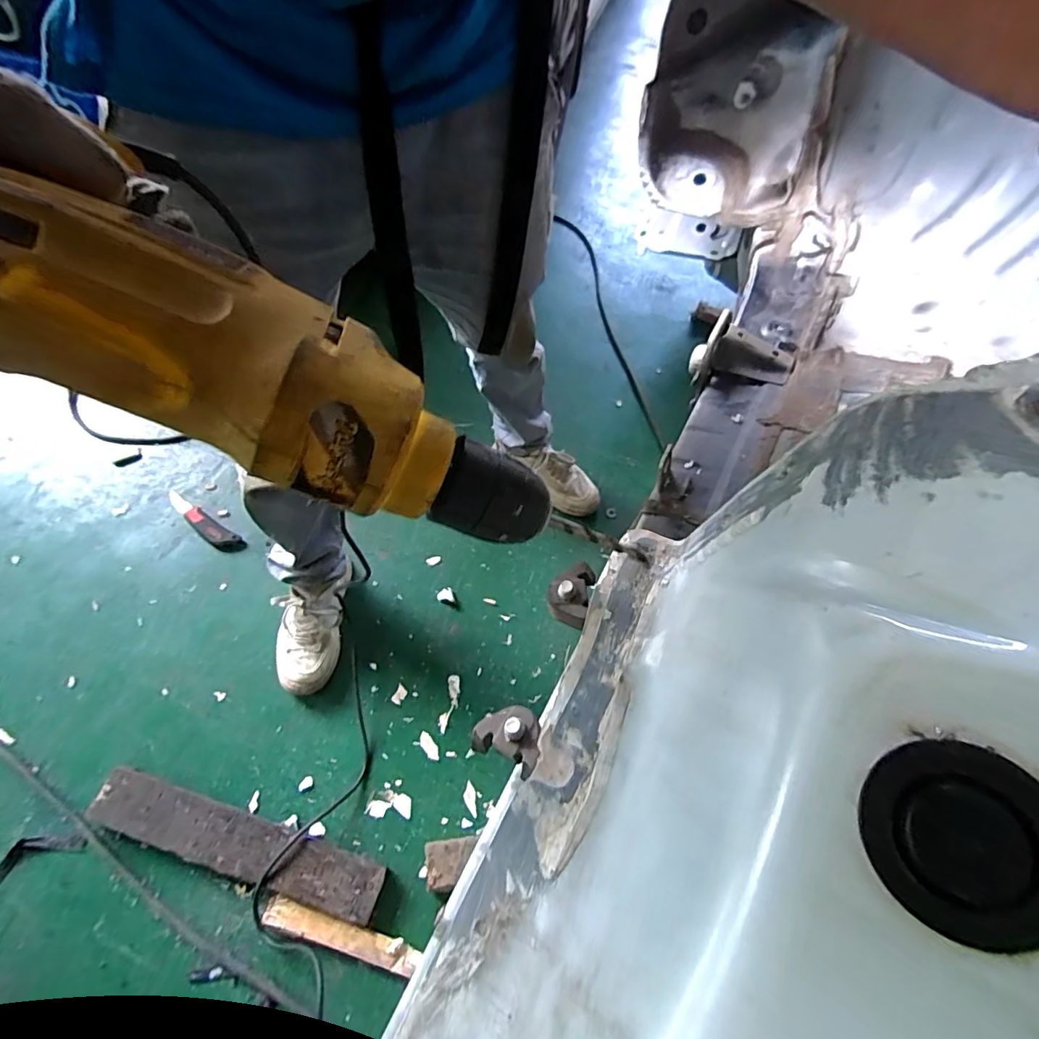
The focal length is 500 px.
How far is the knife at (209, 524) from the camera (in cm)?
99.9
